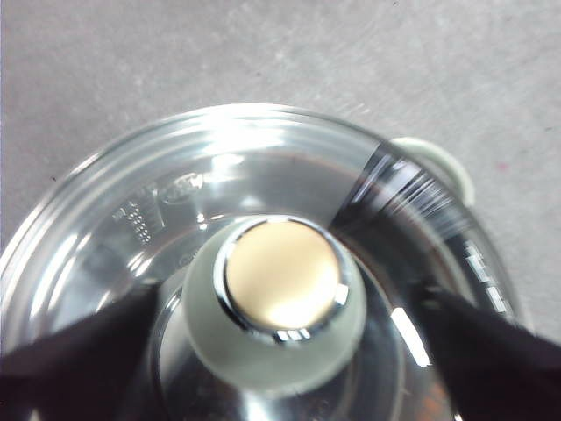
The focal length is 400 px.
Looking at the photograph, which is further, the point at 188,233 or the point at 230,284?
the point at 188,233

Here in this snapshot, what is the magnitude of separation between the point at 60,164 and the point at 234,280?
0.928ft

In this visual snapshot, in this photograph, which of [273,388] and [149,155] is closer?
[273,388]

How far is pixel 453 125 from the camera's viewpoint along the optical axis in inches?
17.13

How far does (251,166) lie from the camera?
239 millimetres

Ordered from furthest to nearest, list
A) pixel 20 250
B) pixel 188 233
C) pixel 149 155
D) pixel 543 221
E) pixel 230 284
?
pixel 543 221 > pixel 188 233 > pixel 149 155 > pixel 20 250 > pixel 230 284

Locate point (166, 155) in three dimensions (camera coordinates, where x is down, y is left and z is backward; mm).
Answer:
(-30, 66, -219)

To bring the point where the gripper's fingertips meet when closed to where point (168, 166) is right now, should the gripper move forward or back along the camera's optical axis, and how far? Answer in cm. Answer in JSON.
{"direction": "forward", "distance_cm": 8.8}

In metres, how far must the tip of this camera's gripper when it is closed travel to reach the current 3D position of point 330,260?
0.02

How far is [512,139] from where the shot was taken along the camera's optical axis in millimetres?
439

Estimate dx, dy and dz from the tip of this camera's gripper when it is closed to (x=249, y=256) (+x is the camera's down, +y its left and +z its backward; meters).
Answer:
(-0.011, 0.013, -0.006)

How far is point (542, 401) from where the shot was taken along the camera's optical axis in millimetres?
78

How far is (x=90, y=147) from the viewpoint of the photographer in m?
0.35

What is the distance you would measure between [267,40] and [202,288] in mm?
371

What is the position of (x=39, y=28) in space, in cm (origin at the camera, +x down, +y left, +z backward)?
(-18.7, 25.3, -40.8)

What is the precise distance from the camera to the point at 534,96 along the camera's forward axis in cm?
47.3

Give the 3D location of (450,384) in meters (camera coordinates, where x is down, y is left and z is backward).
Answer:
(0.049, -0.046, -0.113)

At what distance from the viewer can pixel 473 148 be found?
425 mm

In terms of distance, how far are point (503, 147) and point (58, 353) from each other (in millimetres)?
458

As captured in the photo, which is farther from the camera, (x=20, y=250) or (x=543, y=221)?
(x=543, y=221)

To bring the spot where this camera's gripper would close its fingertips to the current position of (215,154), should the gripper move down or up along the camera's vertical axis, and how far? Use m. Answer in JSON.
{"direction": "up", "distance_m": 0.060}

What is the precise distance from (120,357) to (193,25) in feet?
1.35

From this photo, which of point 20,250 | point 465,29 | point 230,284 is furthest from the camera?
point 465,29

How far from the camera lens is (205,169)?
0.763 ft

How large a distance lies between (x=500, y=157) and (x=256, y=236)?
375 millimetres

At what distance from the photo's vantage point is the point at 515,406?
86 millimetres

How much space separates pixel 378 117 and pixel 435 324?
1.095 ft
